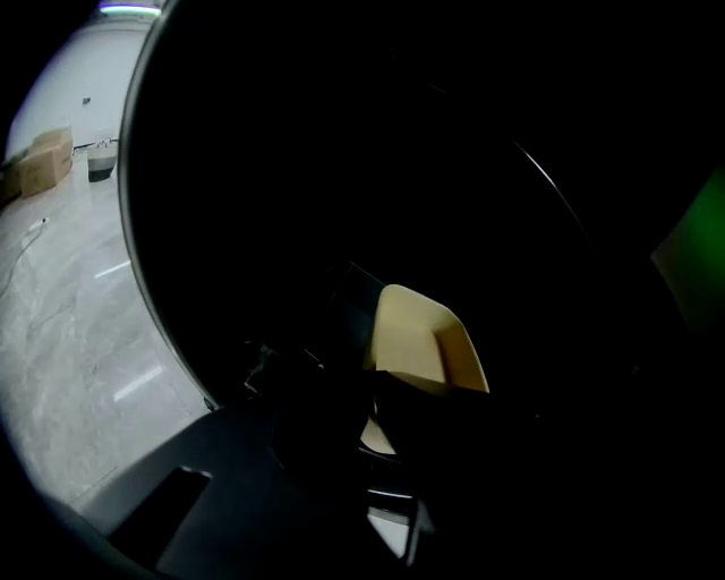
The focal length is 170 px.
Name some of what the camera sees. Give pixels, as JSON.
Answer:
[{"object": "container", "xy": [428, 349]}]

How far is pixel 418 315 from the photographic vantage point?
0.634ft

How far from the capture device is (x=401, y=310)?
19.0 centimetres
